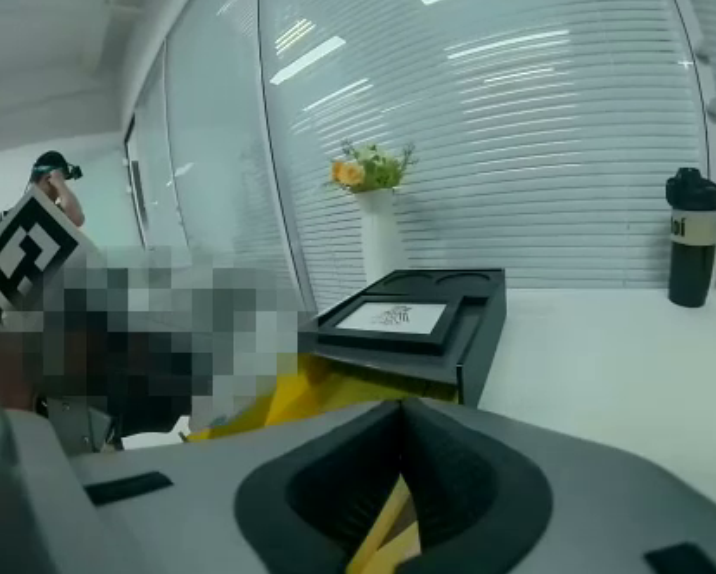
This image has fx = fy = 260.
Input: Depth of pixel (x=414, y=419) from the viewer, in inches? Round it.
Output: 4 inches
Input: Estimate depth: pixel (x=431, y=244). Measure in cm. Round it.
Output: 58 centimeters
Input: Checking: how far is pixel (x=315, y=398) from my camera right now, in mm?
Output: 294 millimeters
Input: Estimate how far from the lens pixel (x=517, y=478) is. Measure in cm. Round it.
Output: 4 centimeters
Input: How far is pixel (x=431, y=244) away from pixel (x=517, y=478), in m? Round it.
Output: 0.57 meters
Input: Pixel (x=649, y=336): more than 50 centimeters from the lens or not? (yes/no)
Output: no
